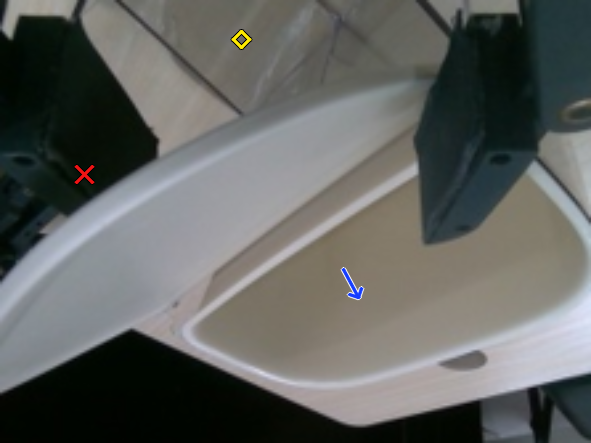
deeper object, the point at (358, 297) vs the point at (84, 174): the point at (358, 297)
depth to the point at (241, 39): 253 millimetres
